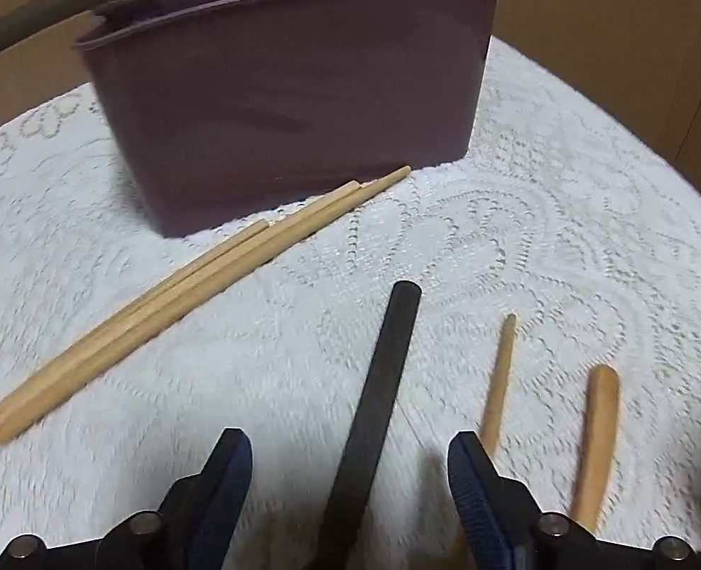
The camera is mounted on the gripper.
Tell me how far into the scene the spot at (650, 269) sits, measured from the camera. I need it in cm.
Somewhere near 19.0 centimeters.
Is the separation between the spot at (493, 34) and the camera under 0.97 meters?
Yes.
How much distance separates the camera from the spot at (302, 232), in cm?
Around 19.8 centimeters.
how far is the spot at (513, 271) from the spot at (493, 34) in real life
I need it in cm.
They're about 37.9 centimeters apart.
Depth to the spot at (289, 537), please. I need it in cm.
Maybe 12.0 centimeters.
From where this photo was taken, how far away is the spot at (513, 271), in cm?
That's 18.7 centimeters.
